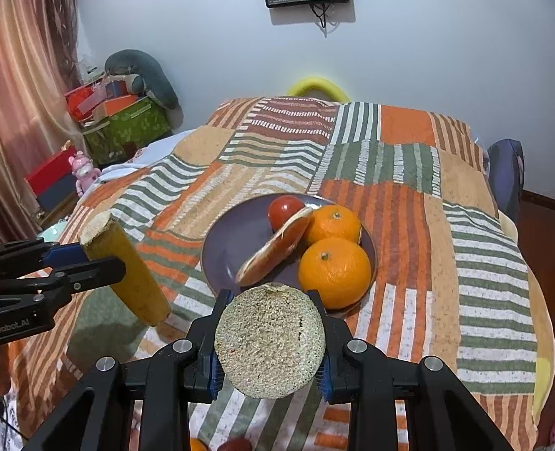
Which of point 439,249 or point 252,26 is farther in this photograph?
point 252,26

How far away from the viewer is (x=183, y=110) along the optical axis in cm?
152.0

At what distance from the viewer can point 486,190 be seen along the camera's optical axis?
35.4 centimetres

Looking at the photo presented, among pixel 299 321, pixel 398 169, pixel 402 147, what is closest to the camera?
pixel 299 321

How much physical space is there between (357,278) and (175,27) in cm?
166.0

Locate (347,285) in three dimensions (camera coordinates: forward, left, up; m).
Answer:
(0.206, -0.058, -0.049)

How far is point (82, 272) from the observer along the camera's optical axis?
0.125 m

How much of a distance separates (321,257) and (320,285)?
0.083 feet

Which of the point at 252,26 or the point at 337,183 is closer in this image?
the point at 337,183

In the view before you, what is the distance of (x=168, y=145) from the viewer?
2.874ft

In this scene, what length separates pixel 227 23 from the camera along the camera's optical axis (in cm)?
105.4

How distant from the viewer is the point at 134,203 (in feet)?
1.243

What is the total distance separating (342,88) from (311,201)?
1099 millimetres

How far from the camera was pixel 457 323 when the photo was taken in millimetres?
201

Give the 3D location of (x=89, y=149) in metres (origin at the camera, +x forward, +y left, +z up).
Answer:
(1.358, 1.263, 0.532)

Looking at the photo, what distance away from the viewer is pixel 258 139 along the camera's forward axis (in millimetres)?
506

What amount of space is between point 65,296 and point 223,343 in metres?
0.110

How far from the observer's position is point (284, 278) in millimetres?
269

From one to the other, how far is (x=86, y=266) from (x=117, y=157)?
5.091ft

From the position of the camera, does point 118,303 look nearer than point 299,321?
No

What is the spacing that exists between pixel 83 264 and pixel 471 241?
15.81 inches

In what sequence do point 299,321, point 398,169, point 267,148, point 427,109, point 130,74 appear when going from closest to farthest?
point 299,321 < point 398,169 < point 267,148 < point 427,109 < point 130,74

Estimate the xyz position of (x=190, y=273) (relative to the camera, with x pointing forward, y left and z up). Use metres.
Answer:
(0.285, 0.101, -0.056)
